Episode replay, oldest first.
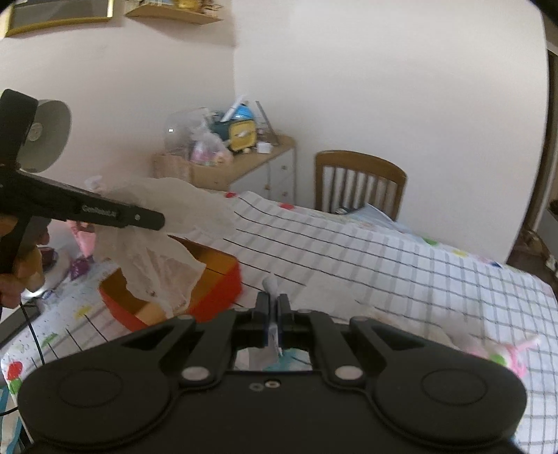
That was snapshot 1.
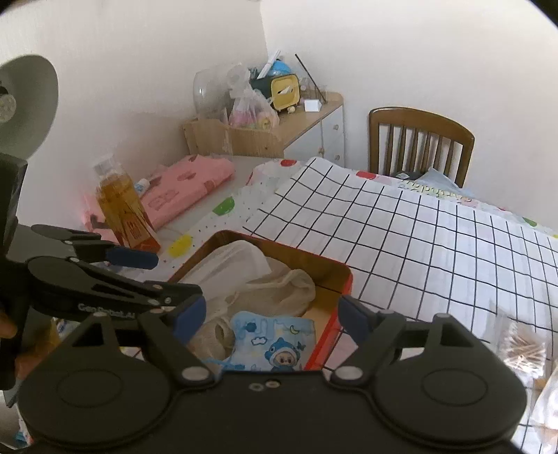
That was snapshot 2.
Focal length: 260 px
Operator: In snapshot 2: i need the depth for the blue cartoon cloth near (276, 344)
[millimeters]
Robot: 238
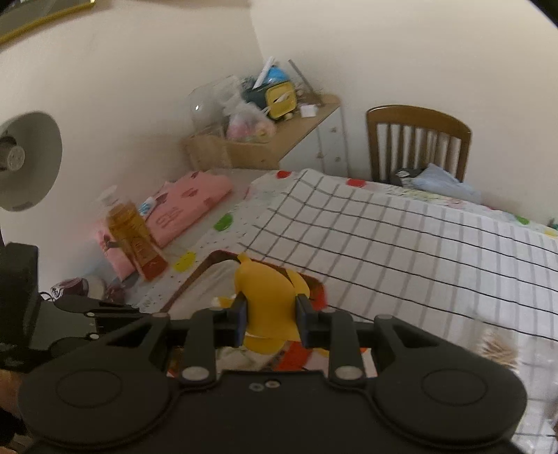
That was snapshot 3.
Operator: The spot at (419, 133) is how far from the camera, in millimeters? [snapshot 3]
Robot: 884
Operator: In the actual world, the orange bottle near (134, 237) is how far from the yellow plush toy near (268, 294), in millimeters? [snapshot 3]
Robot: 373
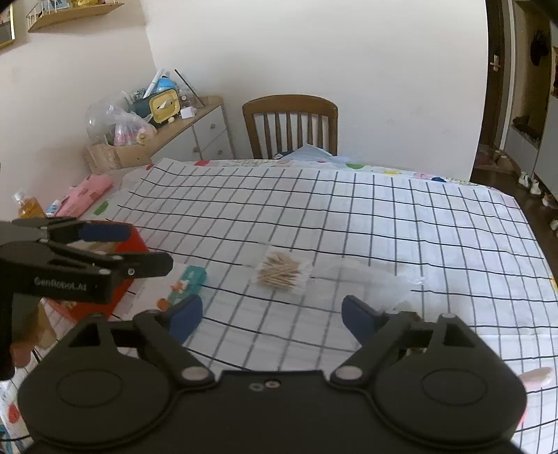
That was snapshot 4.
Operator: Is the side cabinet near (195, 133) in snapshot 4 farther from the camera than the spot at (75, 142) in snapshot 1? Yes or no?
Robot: Yes.
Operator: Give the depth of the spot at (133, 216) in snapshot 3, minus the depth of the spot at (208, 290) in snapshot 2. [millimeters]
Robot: 147
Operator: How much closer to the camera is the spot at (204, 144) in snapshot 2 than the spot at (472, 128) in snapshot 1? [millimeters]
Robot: 113
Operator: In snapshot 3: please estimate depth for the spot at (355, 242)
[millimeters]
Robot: 416
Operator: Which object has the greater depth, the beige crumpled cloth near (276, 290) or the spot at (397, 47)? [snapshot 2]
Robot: spot at (397, 47)
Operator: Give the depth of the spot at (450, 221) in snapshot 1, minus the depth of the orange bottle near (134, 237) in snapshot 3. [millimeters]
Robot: 675
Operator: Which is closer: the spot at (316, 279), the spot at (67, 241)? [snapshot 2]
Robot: spot at (67, 241)
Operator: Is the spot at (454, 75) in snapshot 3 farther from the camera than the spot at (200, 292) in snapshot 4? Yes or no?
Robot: Yes.
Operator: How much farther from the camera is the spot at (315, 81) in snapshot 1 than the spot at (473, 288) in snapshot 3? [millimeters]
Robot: 769
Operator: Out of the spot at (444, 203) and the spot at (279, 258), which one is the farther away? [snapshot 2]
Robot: spot at (444, 203)
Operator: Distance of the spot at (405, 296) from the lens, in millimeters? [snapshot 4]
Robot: 291
